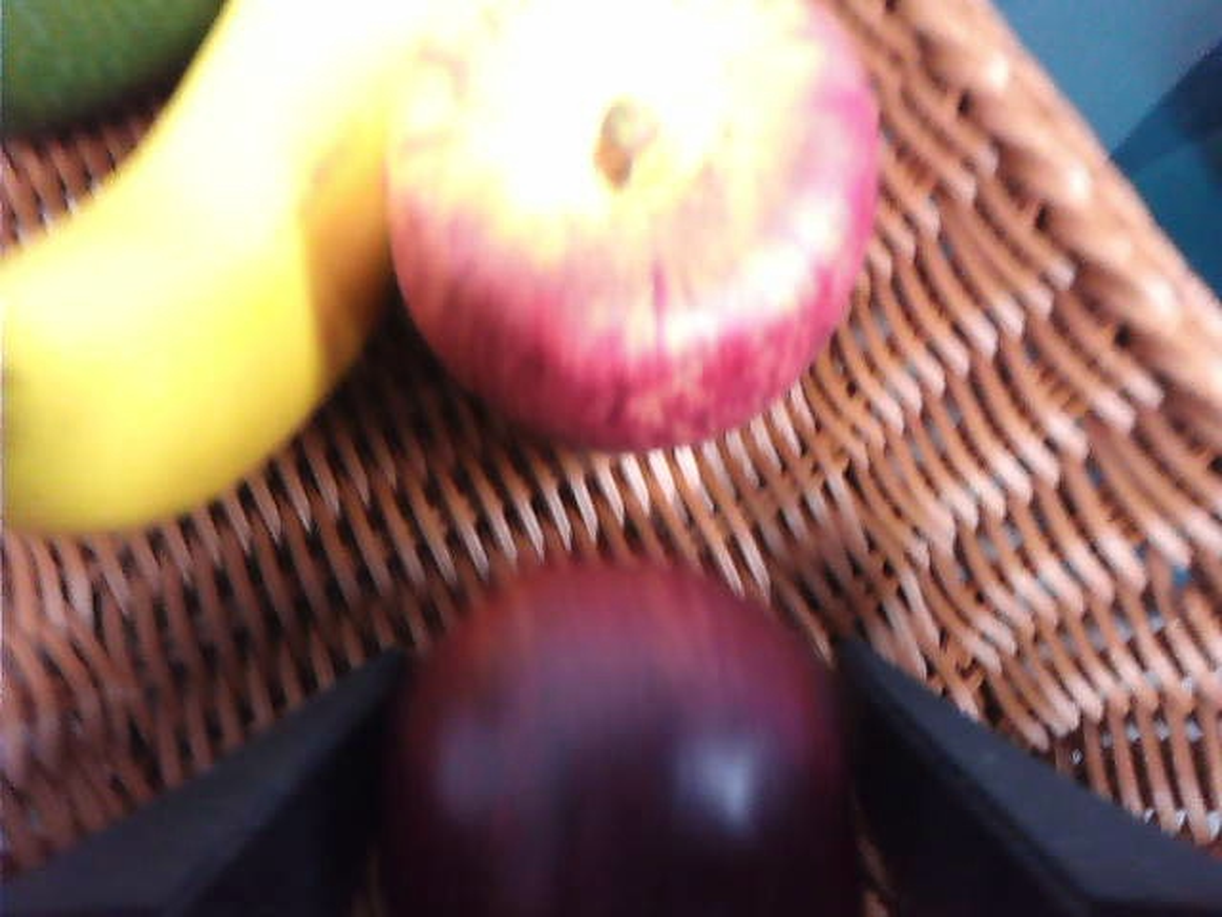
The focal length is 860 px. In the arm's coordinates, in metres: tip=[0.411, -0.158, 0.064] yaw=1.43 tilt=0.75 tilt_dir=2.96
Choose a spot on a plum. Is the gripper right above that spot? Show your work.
Plum: pixel (621, 747)
Spot straight below the gripper: (632, 668)
Gap right in the picture ≈ -0.003 m
Gap up in the picture ≈ -0.014 m
Picture right, in the arm's axes = (cos(yaw), sin(yaw)) = (cos(1.43), sin(1.43)) = (0.140, 0.990)
Picture up, in the arm's axes = (-sin(yaw), cos(yaw)) = (-0.990, 0.140)
Move = gap right × picture right + gap up × picture up = -0.003 × (0.140, 0.990) + (-0.014) × (-0.990, 0.140) = (0.013, -0.005) m
Target = tip + move = (0.411, -0.158) + (0.013, -0.005) = (0.424, -0.163) m
Length of the move = √(0.013² + (-0.005)²) = 0.014 m
Lined up (within 0.02 m)? 0.014 < 0.02, so yes
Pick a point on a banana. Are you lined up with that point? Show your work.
Banana: pixel (193, 325)
Spot straight below the gripper: (632, 668)
Gap right in the picture ≈ -0.054 m
Gap up in the picture ≈ 0.036 m
Picture right, in the arm's axes = (cos(yaw), sin(yaw)) = (cos(1.43), sin(1.43)) = (0.140, 0.990)
Picture up, in the arm's axes = (-sin(yaw), cos(yaw)) = (-0.990, 0.140)
Move = gap right × picture right + gap up × picture up = -0.054 × (0.140, 0.990) + 0.036 × (-0.990, 0.140) = (-0.043, -0.048) m
Target = tip + move = (0.411, -0.158) + (-0.043, -0.048) = (0.368, -0.206) m
Length of the move = √((-0.043)² + (-0.048)²) = 0.064 m
Lined up (within 0.02 m)? 0.064 ≥ 0.02, so no
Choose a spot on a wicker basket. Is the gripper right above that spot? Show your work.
Wicker basket: pixel (993, 440)
Spot straight below the gripper: (632, 668)
Gap right in the picture ≈ 0.057 m
Gap up in the picture ≈ 0.034 m
Picture right, in the arm's axes = (cos(yaw), sin(yaw)) = (cos(1.43), sin(1.43)) = (0.140, 0.990)
Picture up, in the arm's axes = (-sin(yaw), cos(yaw)) = (-0.990, 0.140)
Move = gap right × picture right + gap up × picture up = 0.057 × (0.140, 0.990) + 0.034 × (-0.990, 0.140) = (-0.026, 0.061) m
Target = tip + move = (0.411, -0.158) + (-0.026, 0.061) = (0.385, -0.097) m
Length of the move = √((-0.026)² + 0.061²) = 0.066 m
Lined up (within 0.02 m)? 0.066 ≥ 0.02, so no
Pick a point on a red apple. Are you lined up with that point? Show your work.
Red apple: pixel (631, 213)
Spot straight below the gripper: (632, 668)
Gap right in the picture ≈ -0.002 m
Gap up in the picture ≈ 0.046 m
Picture right, in the arm's axes = (cos(yaw), sin(yaw)) = (cos(1.43), sin(1.43)) = (0.140, 0.990)
Picture up, in the arm's axes = (-sin(yaw), cos(yaw)) = (-0.990, 0.140)
Move = gap right × picture right + gap up × picture up = -0.002 × (0.140, 0.990) + 0.046 × (-0.990, 0.140) = (-0.046, 0.004) m
Target = tip + move = (0.411, -0.158) + (-0.046, 0.004) = (0.365, -0.154) m
Length of the move = √((-0.046)² + 0.004²) = 0.046 m
Lined up (within 0.02 m)? 0.046 ≥ 0.02, so no
